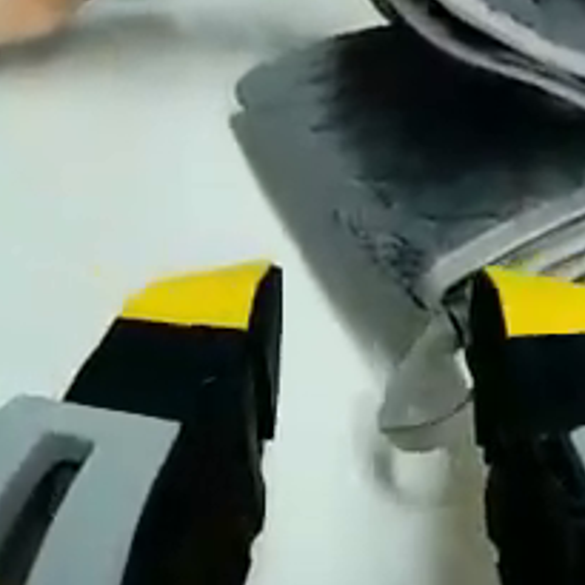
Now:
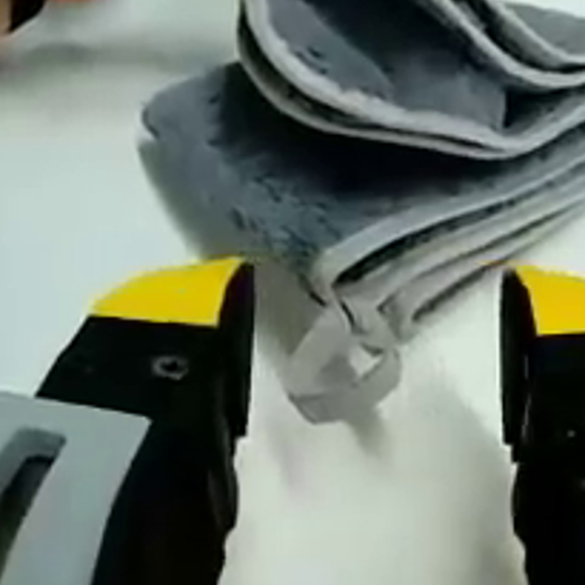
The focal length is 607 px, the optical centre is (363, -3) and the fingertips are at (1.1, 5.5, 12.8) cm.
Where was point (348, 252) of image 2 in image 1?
[464, 262]
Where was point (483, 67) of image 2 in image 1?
out of view
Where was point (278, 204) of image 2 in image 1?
[387, 210]
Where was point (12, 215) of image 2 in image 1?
[88, 192]
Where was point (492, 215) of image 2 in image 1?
out of view
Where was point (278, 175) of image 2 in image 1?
[389, 178]
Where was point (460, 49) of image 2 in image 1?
out of view
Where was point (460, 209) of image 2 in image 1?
[582, 208]
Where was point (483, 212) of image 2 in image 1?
out of view
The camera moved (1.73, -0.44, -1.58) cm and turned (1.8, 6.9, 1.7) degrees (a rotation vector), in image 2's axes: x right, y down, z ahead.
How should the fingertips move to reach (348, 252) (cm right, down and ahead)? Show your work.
Match in image 1: (464, 262)
Lens distortion: too large to triangulate
Depth by eye: about 14.5 cm
Right of the camera: about -0.4 cm
Down from the camera: about 6.5 cm
Offset = (right, down, depth) - fingertips = (-0.4, 6.5, 14.5) - (1.1, 5.5, 12.8) = (-1.5, 1.0, 1.7) cm
Is that point where the fingertips would close? no
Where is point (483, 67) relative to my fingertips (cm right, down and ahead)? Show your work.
Match in image 1: out of view, so can't triangulate
Depth by eye: about 18.5 cm
Right of the camera = (x - centre x) * depth / focal length = (483 - 363) * 18.5 / 607 = 3.7 cm
Down from the camera = (y - centre y) * depth / focal length = (67 - (-3)) * 18.5 / 607 = 2.1 cm
Offset = (right, down, depth) - fingertips = (3.7, 2.1, 18.5) - (1.1, 5.5, 12.8) = (2.6, -3.4, 5.7) cm
Is that point where the fingertips would close? no
